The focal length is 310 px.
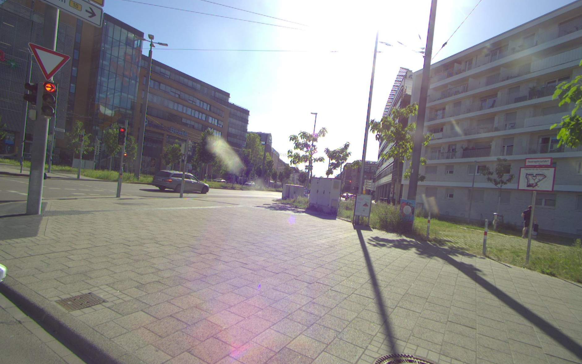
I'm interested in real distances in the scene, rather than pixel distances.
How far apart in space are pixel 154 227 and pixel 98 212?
113 inches

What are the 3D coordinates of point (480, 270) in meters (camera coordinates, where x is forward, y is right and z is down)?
(6.35, 4.00, 1.80)

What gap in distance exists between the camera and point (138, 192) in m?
18.8

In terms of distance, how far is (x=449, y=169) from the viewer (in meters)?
41.2

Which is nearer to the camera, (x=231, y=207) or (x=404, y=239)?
(x=404, y=239)

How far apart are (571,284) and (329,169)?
87.1ft

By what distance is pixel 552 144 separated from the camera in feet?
95.9

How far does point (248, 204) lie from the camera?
57.7ft

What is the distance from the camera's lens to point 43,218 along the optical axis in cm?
738

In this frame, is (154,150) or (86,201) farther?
(154,150)

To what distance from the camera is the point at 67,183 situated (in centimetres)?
1828

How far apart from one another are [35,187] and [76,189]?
1.70 m

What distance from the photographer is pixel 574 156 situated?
27.5m

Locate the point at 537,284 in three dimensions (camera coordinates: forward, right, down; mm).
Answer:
(5637, 4637, 1861)

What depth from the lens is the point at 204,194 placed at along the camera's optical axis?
2561 centimetres

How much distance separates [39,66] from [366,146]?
10763mm

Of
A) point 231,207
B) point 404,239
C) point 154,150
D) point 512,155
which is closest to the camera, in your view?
point 404,239

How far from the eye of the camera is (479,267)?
6.70 metres

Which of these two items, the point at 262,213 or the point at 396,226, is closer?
the point at 396,226

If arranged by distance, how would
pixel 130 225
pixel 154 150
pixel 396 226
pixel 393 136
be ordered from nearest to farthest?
pixel 130 225 → pixel 396 226 → pixel 393 136 → pixel 154 150

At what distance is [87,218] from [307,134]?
56.5ft

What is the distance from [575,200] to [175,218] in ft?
115

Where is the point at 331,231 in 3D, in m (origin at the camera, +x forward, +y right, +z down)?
(9.87, 1.32, 1.56)
